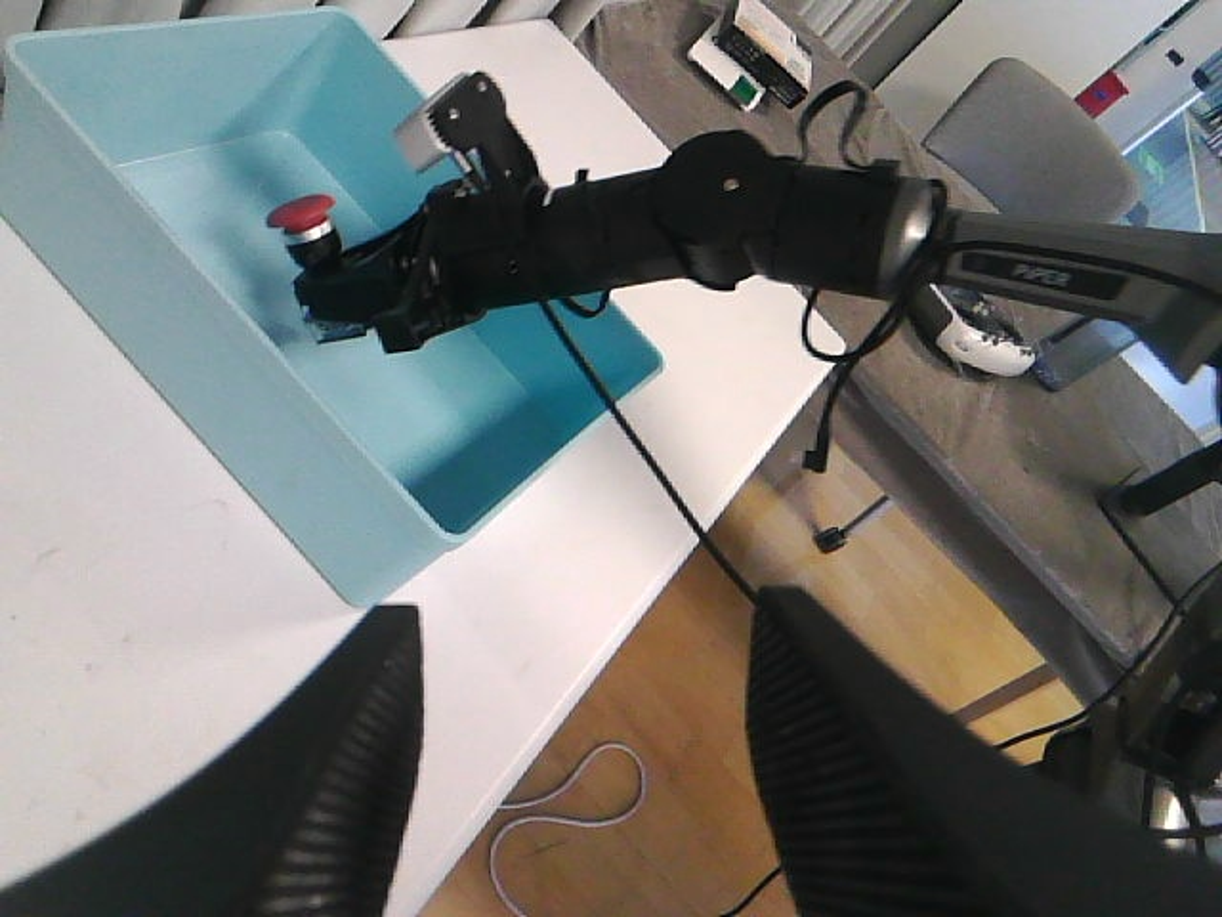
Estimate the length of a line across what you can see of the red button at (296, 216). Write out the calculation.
Real span ≈ 3.5 cm
Edge pixels: (273, 227), (334, 200)
Apparent span = √((334 - 273)² + (227 - 200)²) = 67 px
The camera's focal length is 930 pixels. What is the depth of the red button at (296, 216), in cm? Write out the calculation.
Distance = focal length · real span / apparent span = 930 · 3.5 / 67 = 48.6 cm
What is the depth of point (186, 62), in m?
0.531
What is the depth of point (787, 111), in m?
1.310
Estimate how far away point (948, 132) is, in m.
2.018
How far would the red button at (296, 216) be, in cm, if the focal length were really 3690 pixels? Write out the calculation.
Distance = focal length · real span / apparent span = 3690 · 3.5 / 67 = 192.8 cm
